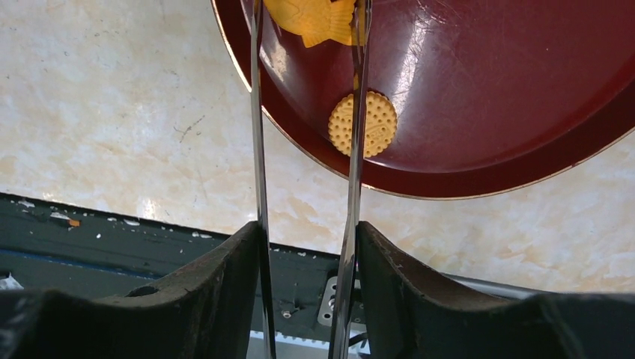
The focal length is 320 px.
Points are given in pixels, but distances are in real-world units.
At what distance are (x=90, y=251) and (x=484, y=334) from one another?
361 mm

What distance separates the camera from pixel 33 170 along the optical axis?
27.3cm

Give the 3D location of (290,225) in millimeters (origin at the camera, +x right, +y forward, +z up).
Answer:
(-24, 289, -39)

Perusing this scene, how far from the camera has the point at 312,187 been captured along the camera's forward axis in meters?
0.269

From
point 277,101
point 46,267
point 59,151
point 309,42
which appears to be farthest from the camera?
point 46,267

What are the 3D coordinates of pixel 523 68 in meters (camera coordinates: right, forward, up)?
(0.138, 0.216, 0.077)

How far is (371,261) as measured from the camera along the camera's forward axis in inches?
4.38

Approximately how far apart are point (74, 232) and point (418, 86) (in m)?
0.328

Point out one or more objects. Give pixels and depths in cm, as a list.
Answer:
- orange fish (311, 18): 18.8 cm
- dark-red tray (509, 90): 22.3 cm

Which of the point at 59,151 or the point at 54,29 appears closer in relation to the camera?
the point at 54,29

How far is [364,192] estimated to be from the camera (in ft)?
0.885

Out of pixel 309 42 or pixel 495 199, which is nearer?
pixel 309 42

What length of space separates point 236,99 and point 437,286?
0.664ft

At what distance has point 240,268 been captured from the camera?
0.101 metres

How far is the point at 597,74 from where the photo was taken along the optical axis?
0.217 m

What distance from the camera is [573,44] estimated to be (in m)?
0.208

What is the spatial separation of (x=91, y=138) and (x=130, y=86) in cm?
6.0

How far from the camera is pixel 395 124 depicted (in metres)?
0.226
